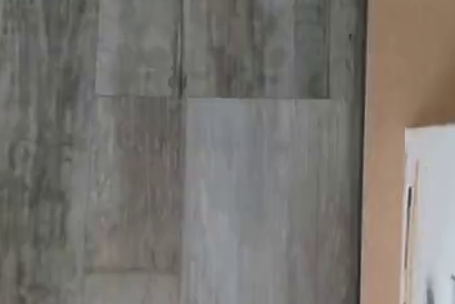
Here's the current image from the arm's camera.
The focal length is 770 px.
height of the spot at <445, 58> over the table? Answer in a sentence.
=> The spot at <445, 58> is 0.0 centimeters above the table.
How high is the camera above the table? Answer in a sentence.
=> The camera is 37.0 centimeters above the table.
